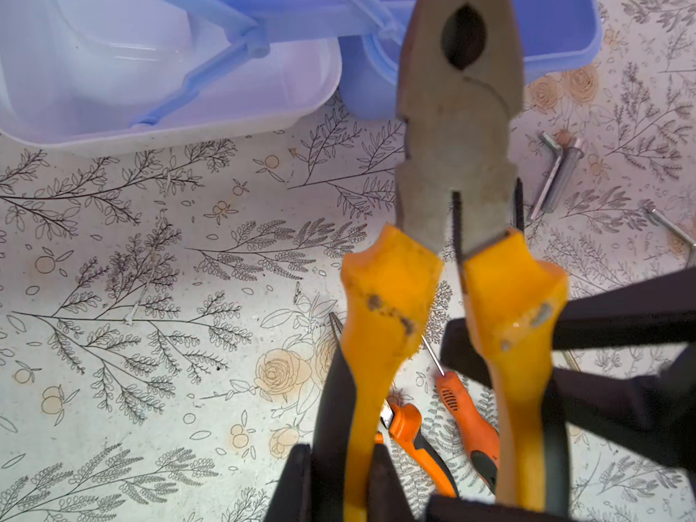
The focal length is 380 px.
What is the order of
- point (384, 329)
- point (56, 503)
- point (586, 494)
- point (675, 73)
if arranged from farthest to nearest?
point (675, 73), point (586, 494), point (56, 503), point (384, 329)

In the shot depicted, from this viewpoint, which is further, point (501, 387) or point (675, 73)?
point (675, 73)

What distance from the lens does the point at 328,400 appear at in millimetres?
83

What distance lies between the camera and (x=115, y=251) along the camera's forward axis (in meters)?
0.21

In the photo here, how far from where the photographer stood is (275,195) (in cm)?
23.8

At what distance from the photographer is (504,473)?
86 mm

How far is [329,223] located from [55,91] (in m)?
0.17

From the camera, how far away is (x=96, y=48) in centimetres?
20.9

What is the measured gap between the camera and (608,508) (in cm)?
30.8

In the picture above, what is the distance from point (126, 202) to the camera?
0.21 m

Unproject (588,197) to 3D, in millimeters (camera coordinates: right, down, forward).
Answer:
(198, -49, 314)

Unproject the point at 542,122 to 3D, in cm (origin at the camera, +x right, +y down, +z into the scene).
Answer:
(15.5, -10.4, 30.3)

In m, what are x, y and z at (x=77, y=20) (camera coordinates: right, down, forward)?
(-0.153, -0.128, 0.206)

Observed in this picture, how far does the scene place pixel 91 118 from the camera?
20.7cm

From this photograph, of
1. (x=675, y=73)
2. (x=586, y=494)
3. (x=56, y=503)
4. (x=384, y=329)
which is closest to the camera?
(x=384, y=329)

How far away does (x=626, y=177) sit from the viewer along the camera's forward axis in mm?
327

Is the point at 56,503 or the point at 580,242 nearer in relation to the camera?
the point at 56,503

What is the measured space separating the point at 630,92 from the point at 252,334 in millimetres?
370

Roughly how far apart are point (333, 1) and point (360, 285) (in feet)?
0.41

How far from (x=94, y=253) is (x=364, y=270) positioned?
0.20m

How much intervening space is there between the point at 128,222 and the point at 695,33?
0.51m

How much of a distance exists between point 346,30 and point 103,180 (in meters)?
0.15
